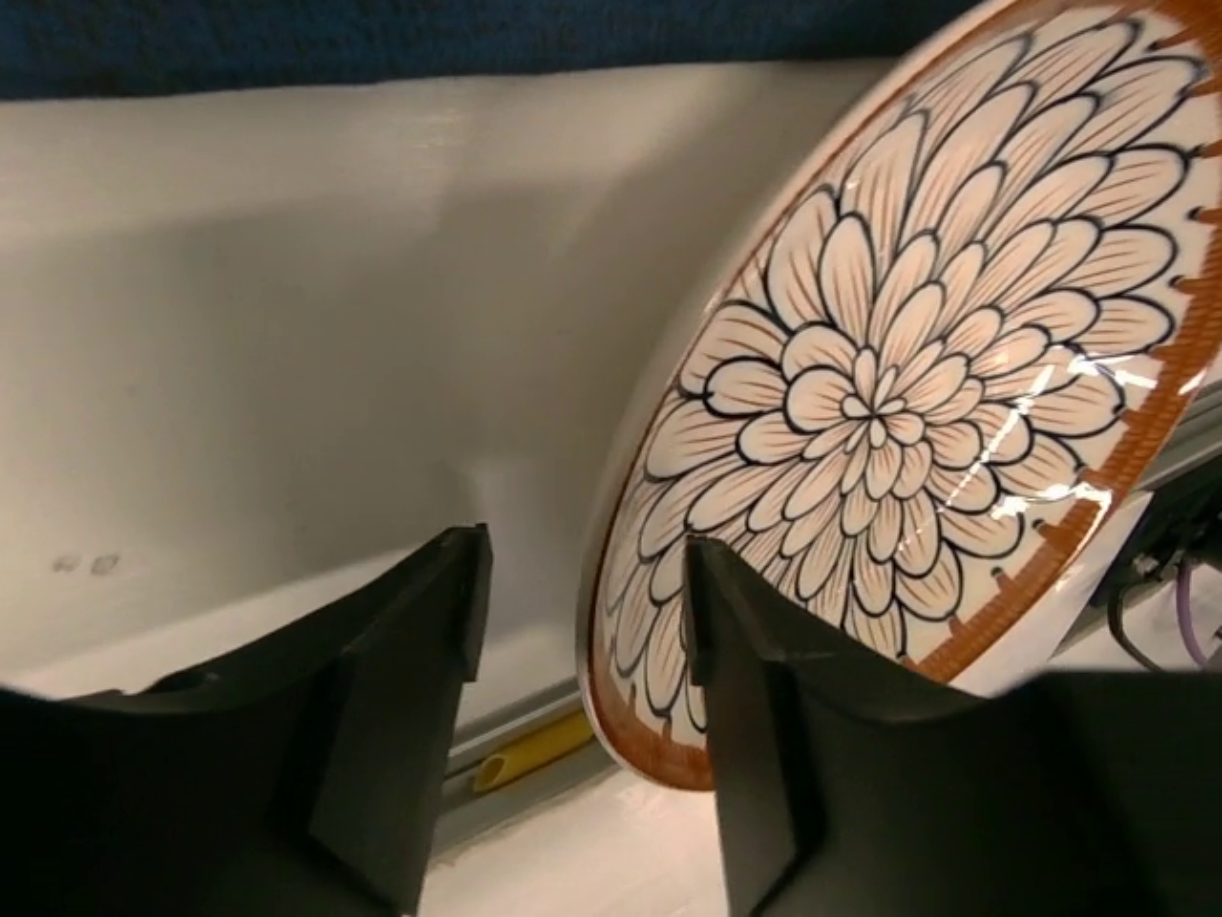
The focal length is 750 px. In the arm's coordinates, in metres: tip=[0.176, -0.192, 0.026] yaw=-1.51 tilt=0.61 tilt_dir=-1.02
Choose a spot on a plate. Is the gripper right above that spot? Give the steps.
Plate: at (957, 339)
Spot straight below the gripper: (541, 503)
Error right in the image: about 0.118 m
Error up in the image: about 0.014 m
Image right, in the arm's axes = (cos(yaw), sin(yaw)) = (cos(-1.51), sin(-1.51)) = (0.061, -0.998)
Image up, in the arm's axes = (-sin(yaw), cos(yaw)) = (0.998, 0.061)
Move = error right * image right + error up * image up = 0.118 * (0.061, -0.998) + 0.014 * (0.998, 0.061) = (0.021, -0.117) m
Goal = tip + move = (0.176, -0.192) + (0.021, -0.117) = (0.197, -0.309) m
Distance to move = sqrt(0.021^2 + (-0.117)^2) = 0.119 m
Lined up (within 0.02 m)? 0.119 >= 0.02, so no
